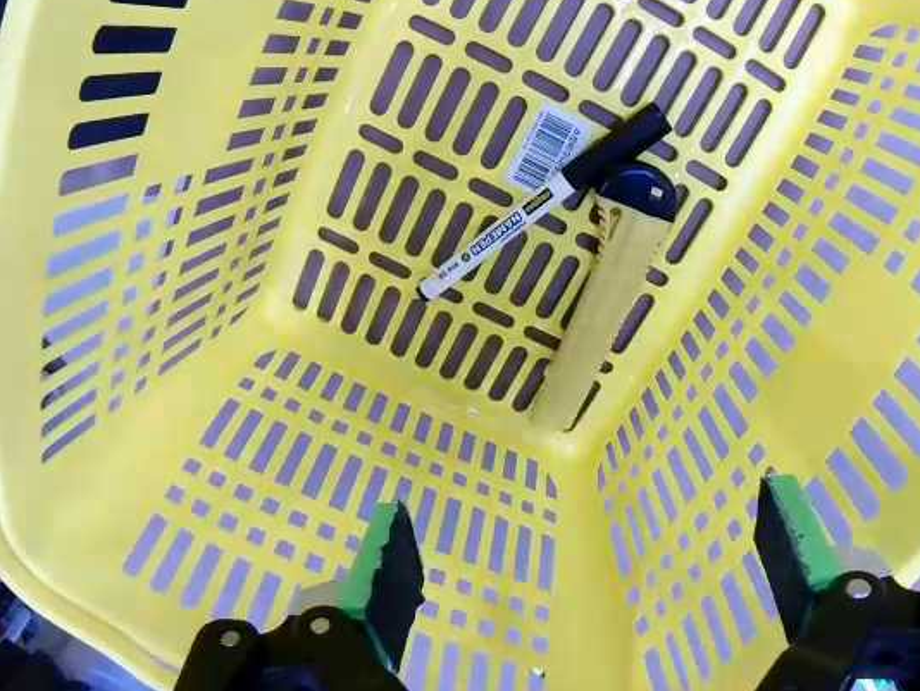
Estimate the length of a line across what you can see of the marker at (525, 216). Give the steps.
Physical size ≈ 13.6 cm
Opposite edges: (420, 296), (661, 115)
Apparent size = √((661 − 420)² + (296 − 115)²) = 301 px
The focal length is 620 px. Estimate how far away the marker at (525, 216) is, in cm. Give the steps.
Distance = focal length × physical size ÷ apparent size = 620 × 13.6 ÷ 301 = 28.0 cm
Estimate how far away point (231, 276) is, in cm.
24.4
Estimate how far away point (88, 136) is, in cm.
11.6
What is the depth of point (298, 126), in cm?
23.3
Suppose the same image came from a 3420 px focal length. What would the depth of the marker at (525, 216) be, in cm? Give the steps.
Distance = focal length × physical size ÷ apparent size = 3420 × 13.6 ÷ 301 = 154.5 cm
